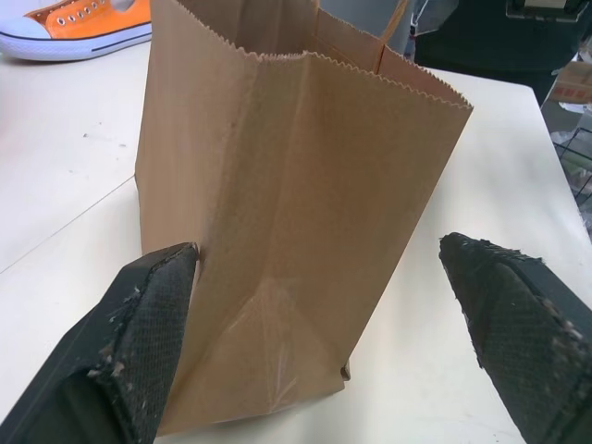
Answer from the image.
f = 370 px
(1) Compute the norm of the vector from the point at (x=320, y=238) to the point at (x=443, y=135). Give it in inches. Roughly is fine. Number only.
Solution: 2
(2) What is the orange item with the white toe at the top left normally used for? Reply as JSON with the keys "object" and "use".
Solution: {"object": "shoe", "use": "worn on the foot"}
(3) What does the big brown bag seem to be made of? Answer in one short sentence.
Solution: It seems to be made of brown paper.
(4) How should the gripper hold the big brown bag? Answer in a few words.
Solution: Gently, without crushing or tearing it.
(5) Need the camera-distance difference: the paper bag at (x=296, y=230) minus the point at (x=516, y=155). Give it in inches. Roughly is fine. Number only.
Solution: -12
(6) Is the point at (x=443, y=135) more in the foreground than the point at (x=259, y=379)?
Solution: yes
